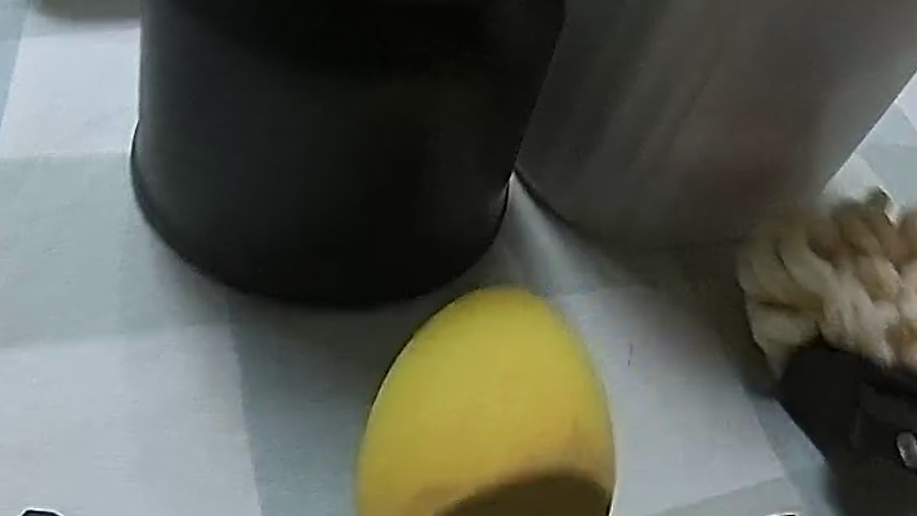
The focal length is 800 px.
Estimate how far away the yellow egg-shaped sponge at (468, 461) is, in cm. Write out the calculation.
Physical size: about 3.6 cm
Edge pixels: (357, 470), (613, 450)
Size in pixels = sqrt((613 - 357)^2 + (470 - 450)^2) = 257 px
Depth = focal length * physical size / size in pixels = 800 * 3.6 / 257 = 11.2 cm
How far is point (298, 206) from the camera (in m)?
0.138
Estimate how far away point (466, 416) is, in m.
0.106
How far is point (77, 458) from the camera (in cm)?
12.6
